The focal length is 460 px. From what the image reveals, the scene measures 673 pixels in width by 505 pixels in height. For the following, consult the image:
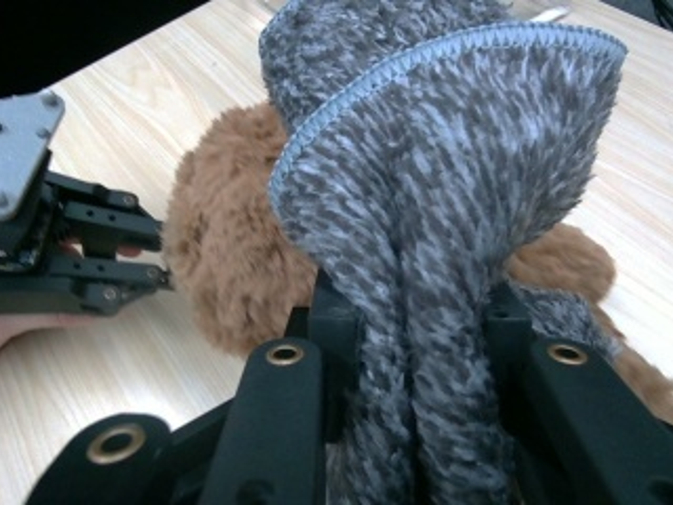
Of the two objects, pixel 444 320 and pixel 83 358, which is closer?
pixel 444 320

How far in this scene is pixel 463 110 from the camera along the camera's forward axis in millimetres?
74

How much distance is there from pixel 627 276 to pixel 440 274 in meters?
0.244

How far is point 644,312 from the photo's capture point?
9.82 inches

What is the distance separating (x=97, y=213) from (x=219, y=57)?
0.764 ft

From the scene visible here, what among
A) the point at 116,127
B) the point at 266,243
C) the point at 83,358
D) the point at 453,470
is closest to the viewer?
the point at 453,470

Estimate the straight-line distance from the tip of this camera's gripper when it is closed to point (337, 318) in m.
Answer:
0.038

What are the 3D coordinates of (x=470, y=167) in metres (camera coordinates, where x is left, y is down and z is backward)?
(-0.022, -0.014, -0.074)

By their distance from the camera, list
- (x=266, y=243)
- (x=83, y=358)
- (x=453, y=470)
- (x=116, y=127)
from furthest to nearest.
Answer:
(x=116, y=127), (x=83, y=358), (x=266, y=243), (x=453, y=470)

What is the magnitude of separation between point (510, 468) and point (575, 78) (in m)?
0.066

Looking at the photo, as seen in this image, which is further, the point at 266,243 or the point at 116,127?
the point at 116,127

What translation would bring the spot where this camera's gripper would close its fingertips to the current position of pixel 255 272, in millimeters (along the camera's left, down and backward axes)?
(45, 1, -61)

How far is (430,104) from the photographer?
75 millimetres

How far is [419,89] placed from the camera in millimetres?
75

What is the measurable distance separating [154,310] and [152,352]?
0.027m

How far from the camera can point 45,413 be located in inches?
10.35

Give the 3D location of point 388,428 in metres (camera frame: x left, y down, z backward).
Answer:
(-0.009, 0.029, -0.076)

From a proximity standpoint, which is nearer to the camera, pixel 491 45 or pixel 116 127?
pixel 491 45

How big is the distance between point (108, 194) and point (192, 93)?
6.89 inches

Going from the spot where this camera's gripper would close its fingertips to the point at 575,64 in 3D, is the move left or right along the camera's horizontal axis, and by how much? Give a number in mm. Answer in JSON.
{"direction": "right", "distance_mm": 25}

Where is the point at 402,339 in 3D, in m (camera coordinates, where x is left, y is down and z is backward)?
(-0.012, 0.015, -0.078)

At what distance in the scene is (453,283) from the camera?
7.4 centimetres

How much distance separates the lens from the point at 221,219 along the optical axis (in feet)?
0.581

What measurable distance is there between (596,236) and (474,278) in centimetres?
24.6

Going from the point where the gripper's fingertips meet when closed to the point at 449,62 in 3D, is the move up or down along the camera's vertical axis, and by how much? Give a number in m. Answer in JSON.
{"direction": "up", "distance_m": 0.038}

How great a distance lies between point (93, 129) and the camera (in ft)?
1.248

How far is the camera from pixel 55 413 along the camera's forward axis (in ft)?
0.860
